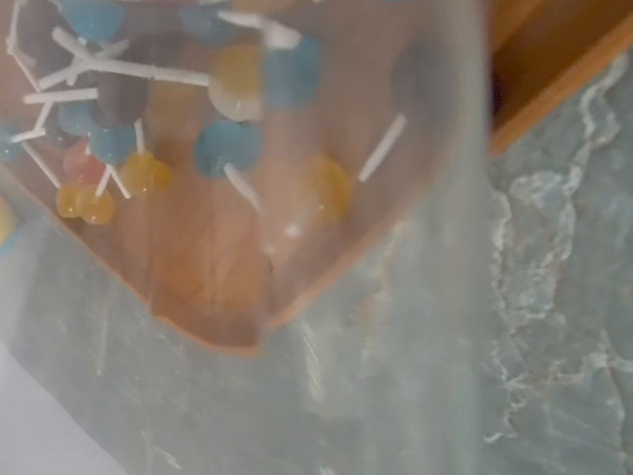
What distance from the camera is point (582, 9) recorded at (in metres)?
0.100

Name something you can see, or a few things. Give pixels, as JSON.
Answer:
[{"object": "clear jar", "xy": [176, 269]}]

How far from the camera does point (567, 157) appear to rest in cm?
12.5

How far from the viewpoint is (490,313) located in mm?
162

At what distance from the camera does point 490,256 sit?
14.9 centimetres

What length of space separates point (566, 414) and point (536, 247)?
2.19 inches

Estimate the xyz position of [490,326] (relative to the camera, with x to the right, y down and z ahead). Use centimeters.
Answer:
(4.0, 2.0, 16.4)

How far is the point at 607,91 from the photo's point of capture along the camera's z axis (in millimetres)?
113

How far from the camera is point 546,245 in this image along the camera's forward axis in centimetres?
14.1

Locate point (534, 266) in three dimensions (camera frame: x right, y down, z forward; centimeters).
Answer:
(4.5, 0.5, 14.7)

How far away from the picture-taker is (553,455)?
19.1cm

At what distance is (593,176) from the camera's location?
4.93 inches
